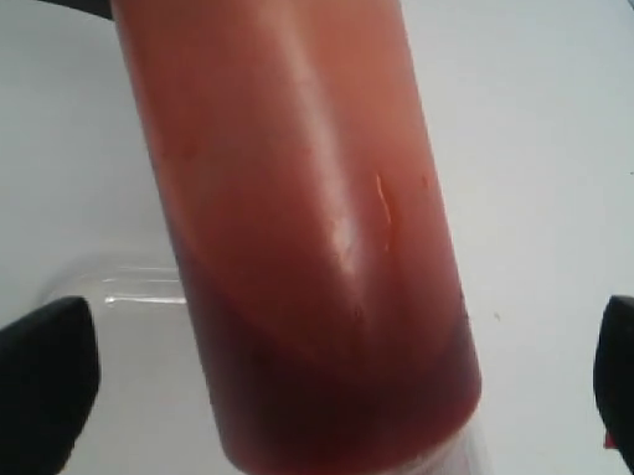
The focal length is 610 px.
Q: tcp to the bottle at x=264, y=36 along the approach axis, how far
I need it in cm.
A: 2.9 cm or so.
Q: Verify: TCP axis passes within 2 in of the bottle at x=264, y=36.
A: No
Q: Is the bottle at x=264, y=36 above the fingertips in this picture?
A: Yes.
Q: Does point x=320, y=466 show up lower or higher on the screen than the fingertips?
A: In the picture, point x=320, y=466 appears lower than the fingertips.
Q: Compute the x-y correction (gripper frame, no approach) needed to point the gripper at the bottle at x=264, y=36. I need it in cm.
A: Go 1.6 cm left and 6.1 cm up.
